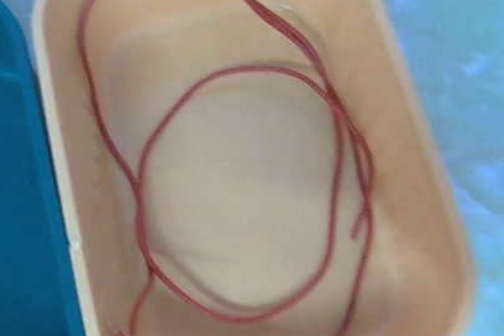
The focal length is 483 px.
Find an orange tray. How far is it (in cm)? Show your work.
Position in the image: (436, 248)
Edges: (63, 206), (429, 135)
Size in the image = √((429 − 63)² + (206 − 135)²) = 373 px
Real size ≈ 16.3 cm
Distance = focal length × real size / size in the image = 483 × 16.3 / 373 = 21.1 cm
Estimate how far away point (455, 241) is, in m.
0.202
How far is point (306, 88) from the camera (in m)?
0.283
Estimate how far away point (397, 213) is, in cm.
24.9
